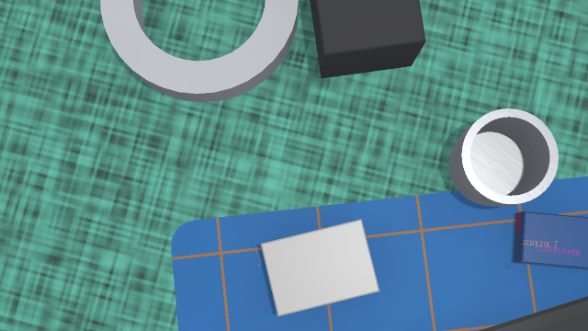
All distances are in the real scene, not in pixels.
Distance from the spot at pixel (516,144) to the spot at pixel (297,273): 0.149 m
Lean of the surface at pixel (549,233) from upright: 90°
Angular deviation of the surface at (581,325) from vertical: 90°
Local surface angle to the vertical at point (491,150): 90°
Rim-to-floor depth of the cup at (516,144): 0.040 m
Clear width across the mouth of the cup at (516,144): 0.042 m
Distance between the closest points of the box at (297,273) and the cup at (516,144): 0.058 m
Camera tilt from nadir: 7°
